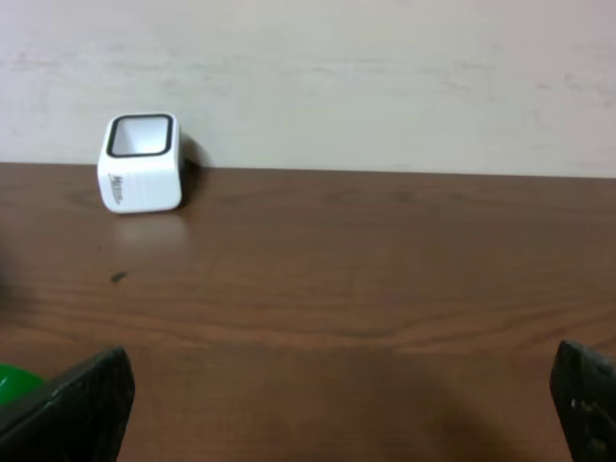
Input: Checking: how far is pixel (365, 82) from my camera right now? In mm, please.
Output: 547
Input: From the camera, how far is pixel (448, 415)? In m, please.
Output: 0.264
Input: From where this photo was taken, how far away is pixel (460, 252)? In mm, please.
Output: 423
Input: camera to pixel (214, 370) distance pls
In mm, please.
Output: 304
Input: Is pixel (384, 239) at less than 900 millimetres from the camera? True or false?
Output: true
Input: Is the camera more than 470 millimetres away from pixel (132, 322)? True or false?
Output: false
